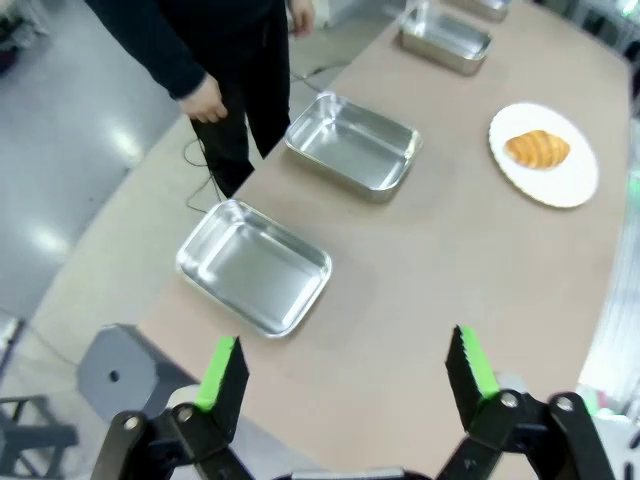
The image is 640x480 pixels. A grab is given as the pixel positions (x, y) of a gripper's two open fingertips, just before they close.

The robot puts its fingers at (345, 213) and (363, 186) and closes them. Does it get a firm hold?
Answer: No

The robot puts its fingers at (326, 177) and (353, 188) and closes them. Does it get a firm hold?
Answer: No

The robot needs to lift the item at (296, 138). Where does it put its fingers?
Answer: [[318, 188], [334, 164]]

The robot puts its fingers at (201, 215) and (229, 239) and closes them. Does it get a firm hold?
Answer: Yes

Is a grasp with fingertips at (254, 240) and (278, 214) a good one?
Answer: Yes

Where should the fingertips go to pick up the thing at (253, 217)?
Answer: [[274, 254], [300, 225]]

